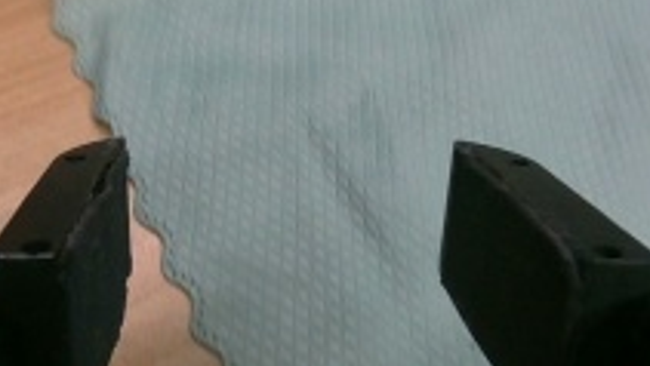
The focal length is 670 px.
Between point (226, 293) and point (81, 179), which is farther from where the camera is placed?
point (226, 293)

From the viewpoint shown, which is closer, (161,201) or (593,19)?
(161,201)

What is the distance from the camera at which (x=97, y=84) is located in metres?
0.15

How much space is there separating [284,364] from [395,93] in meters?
0.07

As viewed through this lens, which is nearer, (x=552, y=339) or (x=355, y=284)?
(x=552, y=339)

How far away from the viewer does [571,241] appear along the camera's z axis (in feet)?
0.25

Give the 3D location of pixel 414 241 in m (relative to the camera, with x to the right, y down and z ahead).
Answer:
(0.018, 0.012, 0.148)

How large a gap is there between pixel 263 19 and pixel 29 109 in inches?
2.45

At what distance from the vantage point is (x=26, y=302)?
2.59 inches

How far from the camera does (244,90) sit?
156 millimetres

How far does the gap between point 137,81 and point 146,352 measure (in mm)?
63

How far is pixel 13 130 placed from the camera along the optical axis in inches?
5.39

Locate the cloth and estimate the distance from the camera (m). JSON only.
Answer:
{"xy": [494, 16], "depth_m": 0.187}

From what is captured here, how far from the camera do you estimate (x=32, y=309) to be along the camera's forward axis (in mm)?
66

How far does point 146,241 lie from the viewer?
13.3cm

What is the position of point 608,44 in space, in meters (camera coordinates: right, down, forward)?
(0.075, -0.038, 0.192)

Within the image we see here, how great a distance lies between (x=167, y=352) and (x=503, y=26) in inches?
4.85

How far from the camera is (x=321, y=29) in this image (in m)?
0.17
